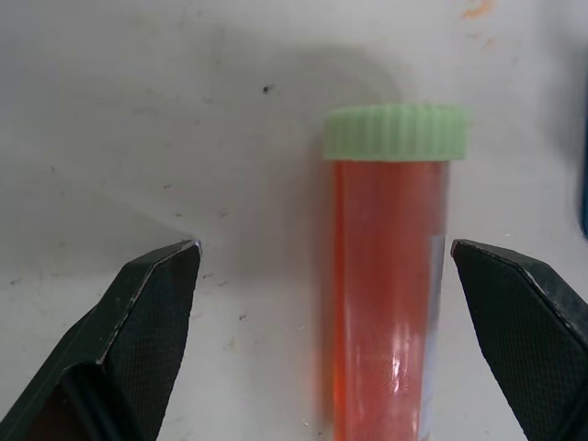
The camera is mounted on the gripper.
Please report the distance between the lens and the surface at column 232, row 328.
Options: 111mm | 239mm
111mm
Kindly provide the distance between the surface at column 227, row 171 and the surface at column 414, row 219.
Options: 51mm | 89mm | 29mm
51mm
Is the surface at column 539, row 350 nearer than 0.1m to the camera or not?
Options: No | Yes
Yes
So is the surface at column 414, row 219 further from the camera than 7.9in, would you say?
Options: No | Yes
No
